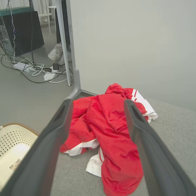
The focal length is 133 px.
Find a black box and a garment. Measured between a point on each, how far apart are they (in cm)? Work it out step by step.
Black box: at (20, 30), depth: about 169.2 cm
Garment: at (115, 136), depth: about 26.0 cm
Offset across the image: about 144.0 cm
Depth offset = 169.2 - 26.0 = 143.2 cm
Straight-line distance = sqrt(offset across the image^2 + depth offset^2) = sqrt(144.0^2 + 143.2^2) = 203.1 cm
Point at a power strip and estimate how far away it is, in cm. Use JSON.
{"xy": [49, 76], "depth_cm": 130.4}
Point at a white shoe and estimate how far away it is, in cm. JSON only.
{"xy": [56, 53], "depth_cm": 140.8}
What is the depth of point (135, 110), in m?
0.090
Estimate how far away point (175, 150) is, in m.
0.306
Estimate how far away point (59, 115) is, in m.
0.086
